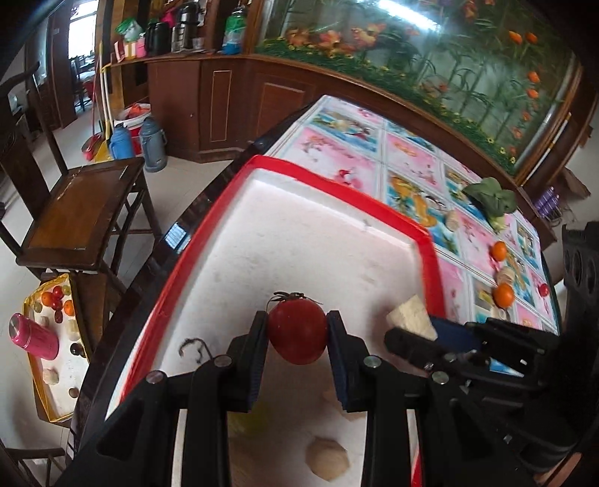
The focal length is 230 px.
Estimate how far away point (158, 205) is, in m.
1.05
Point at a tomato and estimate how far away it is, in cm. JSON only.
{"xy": [297, 332], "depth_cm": 10.0}
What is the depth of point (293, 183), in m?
0.21
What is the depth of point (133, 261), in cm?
83.1
